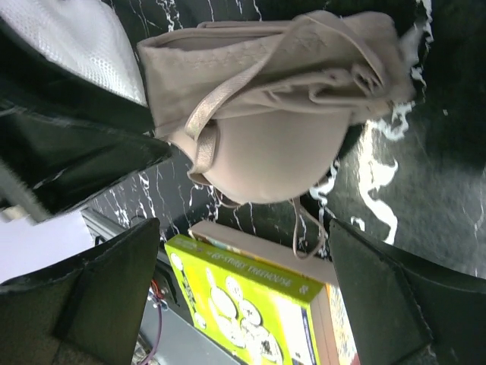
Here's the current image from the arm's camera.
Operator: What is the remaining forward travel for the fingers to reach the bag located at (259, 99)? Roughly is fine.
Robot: about 5 centimetres
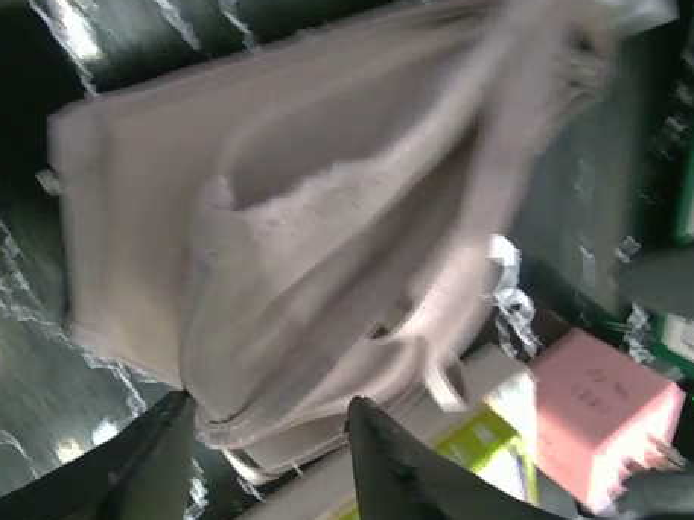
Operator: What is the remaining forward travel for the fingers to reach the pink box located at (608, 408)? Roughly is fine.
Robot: about 8 centimetres
